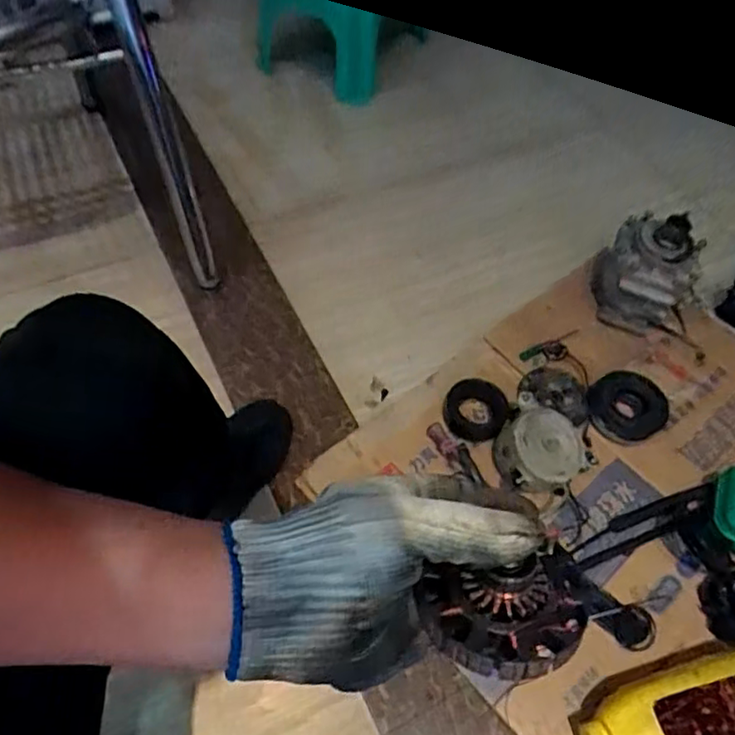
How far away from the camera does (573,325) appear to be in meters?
1.089

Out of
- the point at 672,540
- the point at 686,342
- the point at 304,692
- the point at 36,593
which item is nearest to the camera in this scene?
the point at 36,593

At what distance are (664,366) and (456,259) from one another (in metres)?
0.389

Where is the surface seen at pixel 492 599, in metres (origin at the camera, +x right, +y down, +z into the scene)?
(0.056, 0.104, 0.282)

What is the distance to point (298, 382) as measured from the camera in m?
0.940

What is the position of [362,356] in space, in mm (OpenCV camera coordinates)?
(-7, -18, 1019)

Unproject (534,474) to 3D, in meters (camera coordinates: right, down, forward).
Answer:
(0.215, 0.138, 0.812)

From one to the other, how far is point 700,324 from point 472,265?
1.382 ft

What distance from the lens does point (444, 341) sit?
101.1cm

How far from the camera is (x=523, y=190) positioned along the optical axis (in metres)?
1.412

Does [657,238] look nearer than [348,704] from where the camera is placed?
No

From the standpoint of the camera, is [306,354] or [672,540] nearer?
[672,540]

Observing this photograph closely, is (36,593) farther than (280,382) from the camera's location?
No

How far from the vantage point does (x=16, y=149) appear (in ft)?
3.351

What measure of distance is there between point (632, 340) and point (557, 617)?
87.9cm

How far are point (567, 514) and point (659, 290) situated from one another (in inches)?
16.52

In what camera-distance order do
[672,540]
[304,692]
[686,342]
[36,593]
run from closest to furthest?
[36,593]
[304,692]
[672,540]
[686,342]

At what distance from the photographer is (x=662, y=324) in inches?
42.36

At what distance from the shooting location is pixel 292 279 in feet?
3.684

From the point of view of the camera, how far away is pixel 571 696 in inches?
28.21

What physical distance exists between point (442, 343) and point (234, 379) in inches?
13.07

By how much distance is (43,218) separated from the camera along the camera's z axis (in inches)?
40.24

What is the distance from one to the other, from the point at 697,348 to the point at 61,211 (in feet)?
3.540
